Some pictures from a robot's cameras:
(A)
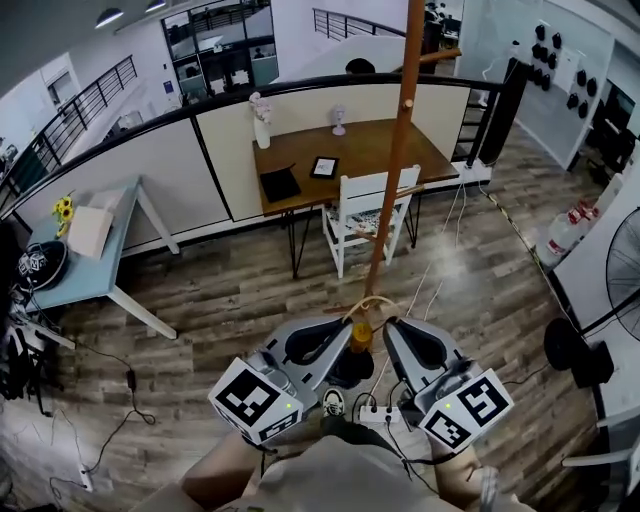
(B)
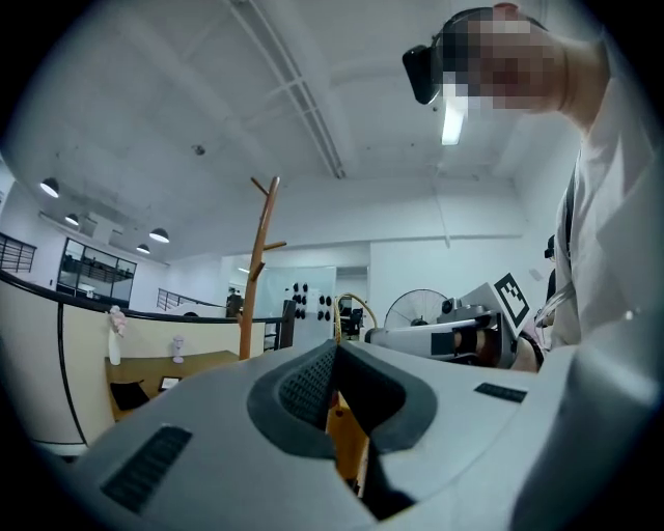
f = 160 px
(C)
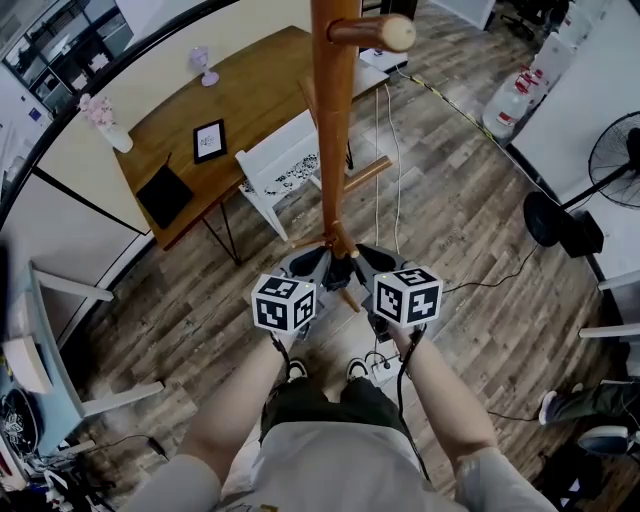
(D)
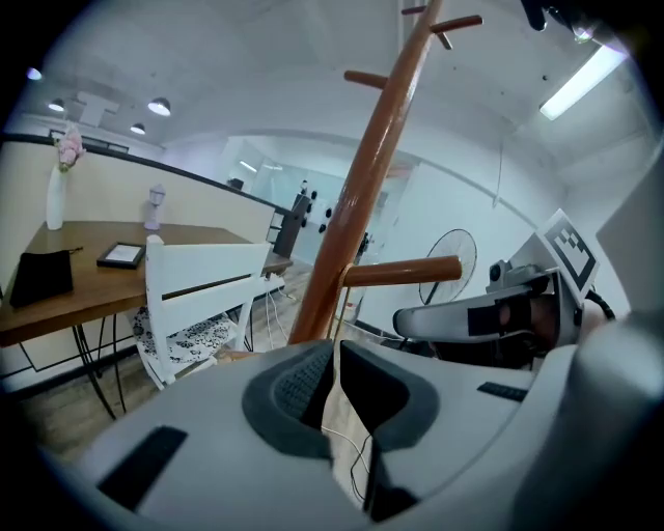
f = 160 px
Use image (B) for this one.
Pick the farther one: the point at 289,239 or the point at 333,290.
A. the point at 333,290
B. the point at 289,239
A. the point at 333,290
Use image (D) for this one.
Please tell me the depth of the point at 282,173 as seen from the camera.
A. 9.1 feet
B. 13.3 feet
B. 13.3 feet
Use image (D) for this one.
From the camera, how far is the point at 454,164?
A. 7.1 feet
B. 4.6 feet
B. 4.6 feet
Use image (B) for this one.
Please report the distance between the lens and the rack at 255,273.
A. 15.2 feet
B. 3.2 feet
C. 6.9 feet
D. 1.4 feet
D. 1.4 feet
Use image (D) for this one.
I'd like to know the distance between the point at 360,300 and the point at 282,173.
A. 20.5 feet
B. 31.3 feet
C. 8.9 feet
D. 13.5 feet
D. 13.5 feet
